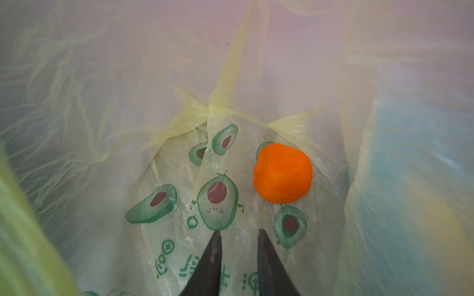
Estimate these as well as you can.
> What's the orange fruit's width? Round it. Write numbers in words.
seven centimetres
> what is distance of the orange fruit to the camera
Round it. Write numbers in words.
twenty centimetres
